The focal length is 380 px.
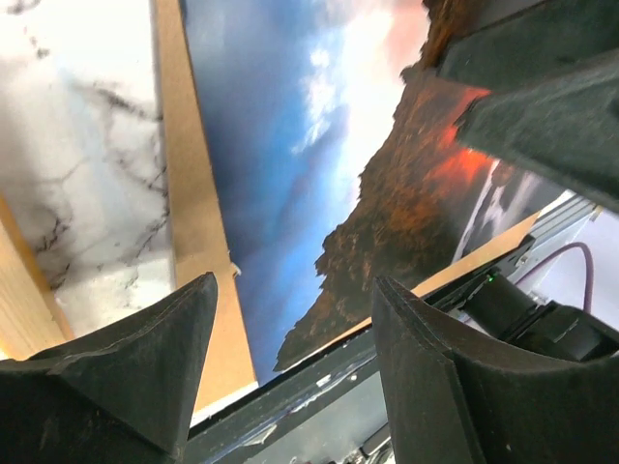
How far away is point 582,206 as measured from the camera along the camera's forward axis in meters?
0.533

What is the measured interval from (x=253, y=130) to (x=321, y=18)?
44 millimetres

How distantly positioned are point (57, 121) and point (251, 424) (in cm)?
30.8

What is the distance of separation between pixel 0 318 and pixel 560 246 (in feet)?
2.307

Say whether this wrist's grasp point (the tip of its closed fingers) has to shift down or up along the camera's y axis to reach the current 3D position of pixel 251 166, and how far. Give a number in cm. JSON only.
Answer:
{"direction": "up", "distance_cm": 4.7}

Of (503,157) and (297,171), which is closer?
(503,157)

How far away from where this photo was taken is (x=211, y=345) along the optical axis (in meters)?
0.210

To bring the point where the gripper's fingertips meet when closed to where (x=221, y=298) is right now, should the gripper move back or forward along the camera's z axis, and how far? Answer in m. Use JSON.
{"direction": "forward", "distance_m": 0.039}

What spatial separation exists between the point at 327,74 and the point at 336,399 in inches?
15.17

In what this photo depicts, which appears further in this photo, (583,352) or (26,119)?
(583,352)

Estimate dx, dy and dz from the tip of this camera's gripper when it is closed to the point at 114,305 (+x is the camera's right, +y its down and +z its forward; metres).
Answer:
(-0.077, 0.010, 0.009)

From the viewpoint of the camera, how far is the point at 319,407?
1.367 ft

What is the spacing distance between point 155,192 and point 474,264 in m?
0.351

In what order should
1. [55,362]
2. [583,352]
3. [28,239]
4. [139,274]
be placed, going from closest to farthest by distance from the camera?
[55,362]
[28,239]
[139,274]
[583,352]

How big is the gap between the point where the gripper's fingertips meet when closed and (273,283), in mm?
61

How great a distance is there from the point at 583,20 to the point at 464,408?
17.2cm

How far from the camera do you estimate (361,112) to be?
16.6 centimetres

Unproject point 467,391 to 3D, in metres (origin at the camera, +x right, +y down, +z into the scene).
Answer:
(0.025, 0.025, 0.061)

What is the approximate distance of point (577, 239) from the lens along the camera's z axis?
63.2 centimetres

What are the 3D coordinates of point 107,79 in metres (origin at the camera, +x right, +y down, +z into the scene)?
(-0.057, -0.044, 0.104)

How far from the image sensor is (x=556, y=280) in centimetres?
68.7

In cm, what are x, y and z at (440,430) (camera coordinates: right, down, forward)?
(2.5, 3.8, 7.4)

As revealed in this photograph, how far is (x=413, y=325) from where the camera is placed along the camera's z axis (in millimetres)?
93

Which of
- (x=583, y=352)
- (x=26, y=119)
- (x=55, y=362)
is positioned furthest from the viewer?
(x=583, y=352)

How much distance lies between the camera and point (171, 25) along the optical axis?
10.4 centimetres

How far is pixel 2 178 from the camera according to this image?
10.5cm

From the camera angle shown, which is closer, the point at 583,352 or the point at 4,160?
the point at 4,160
